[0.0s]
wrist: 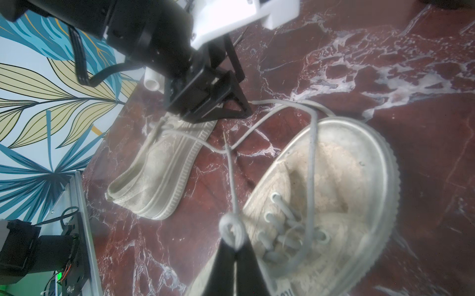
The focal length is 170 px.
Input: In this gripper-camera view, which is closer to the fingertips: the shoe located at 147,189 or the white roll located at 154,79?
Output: shoe
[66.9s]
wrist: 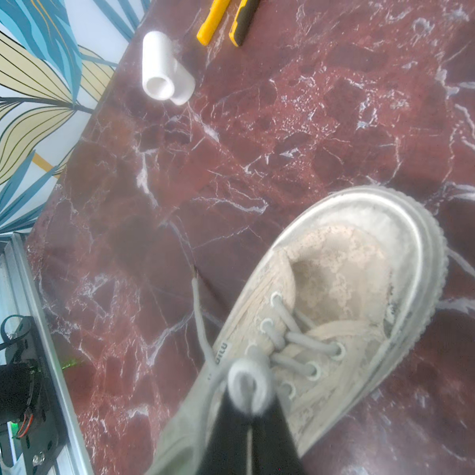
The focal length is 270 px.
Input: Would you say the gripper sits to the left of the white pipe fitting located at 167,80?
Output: No.
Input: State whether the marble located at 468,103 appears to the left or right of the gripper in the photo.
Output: right
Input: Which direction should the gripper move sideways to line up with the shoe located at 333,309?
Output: right
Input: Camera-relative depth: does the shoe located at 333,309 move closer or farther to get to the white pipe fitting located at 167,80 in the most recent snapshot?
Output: farther
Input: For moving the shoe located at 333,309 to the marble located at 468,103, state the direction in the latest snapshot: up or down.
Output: up
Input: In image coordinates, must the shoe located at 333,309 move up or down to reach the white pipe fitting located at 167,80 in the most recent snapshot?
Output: up
